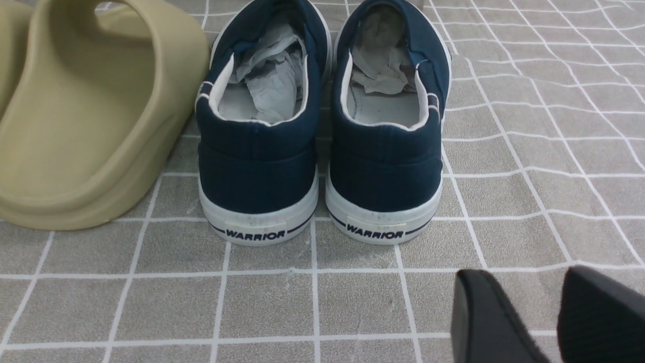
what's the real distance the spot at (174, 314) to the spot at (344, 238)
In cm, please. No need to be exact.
about 10 cm
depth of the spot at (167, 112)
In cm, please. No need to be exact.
about 29 cm
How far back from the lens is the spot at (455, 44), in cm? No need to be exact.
about 48 cm
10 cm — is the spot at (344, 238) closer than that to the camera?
no
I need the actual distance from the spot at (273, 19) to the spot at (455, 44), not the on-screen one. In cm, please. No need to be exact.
about 23 cm
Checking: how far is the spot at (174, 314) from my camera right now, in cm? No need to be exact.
about 25 cm
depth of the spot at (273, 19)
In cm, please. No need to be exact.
about 32 cm
